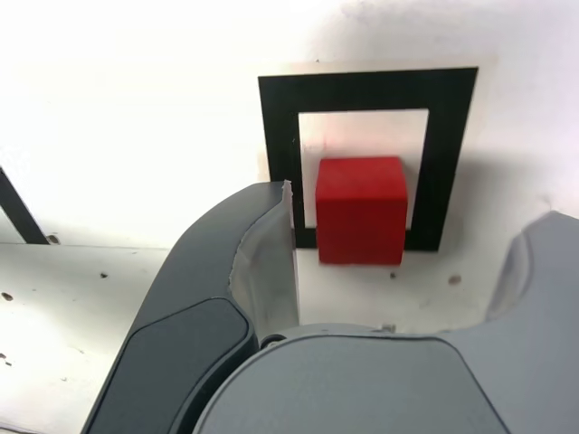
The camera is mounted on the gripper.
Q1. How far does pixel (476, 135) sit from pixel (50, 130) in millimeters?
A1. The distance from pixel (50, 130) to pixel (476, 135) is 226 mm.

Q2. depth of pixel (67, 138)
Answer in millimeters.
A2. Looking through the camera, pixel (67, 138) is about 199 mm away.

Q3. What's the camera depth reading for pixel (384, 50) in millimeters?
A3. The distance between the camera and pixel (384, 50) comes out to 151 mm.

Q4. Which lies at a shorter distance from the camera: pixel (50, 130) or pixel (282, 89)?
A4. For pixel (50, 130) versus pixel (282, 89), closer to the camera is pixel (282, 89).

